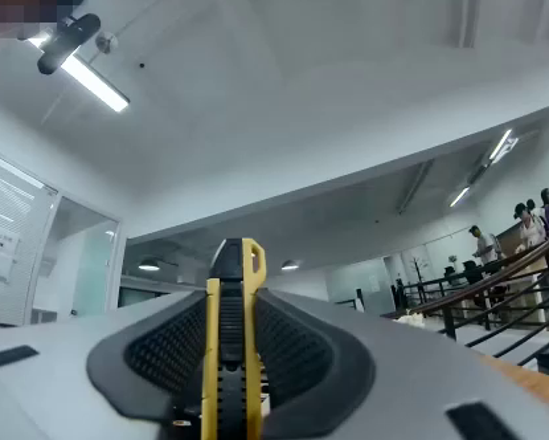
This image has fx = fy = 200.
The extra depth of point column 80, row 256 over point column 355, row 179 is 0.36 metres.
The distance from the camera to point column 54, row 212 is 1.41 metres.
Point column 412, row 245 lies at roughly 6.16 metres from the camera.
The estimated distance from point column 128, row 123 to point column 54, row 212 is 1.67 metres.
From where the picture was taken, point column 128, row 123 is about 2.25 metres away.
